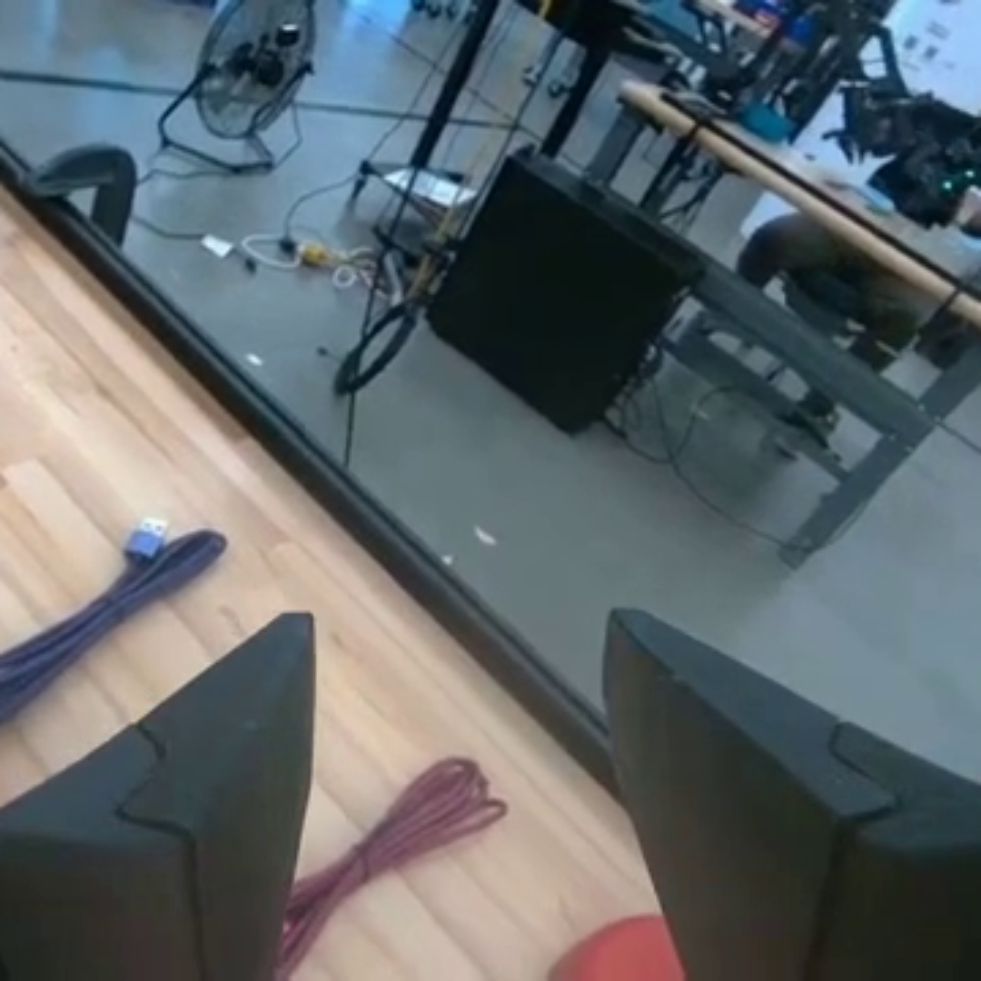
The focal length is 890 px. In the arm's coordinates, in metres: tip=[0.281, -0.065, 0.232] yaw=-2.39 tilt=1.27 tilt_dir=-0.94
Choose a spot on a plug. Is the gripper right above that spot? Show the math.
Plug: pixel (148, 540)
Spot straight below the gripper: below the picture
Offset right in the picture ≈ -0.039 m
Offset up in the picture ≈ 0.257 m
Picture right, in the arm's axes = (cos(yaw), sin(yaw)) = (cos(-2.39), sin(-2.39)) = (-0.731, -0.683)
Picture up, in the arm's axes = (-sin(yaw), cos(yaw)) = (0.683, -0.731)
Move = offset right · picture right + offset up · picture up = -0.039 · (-0.731, -0.683) + 0.257 · (0.683, -0.731) = (0.204, -0.161) m
Goal = tip + move = (0.281, -0.065) + (0.204, -0.161) = (0.485, -0.226) m
Length of the move = √(0.204² + (-0.161)²) = 0.260 m
Lined up (within 0.02 m)? 0.260 ≥ 0.02, so no
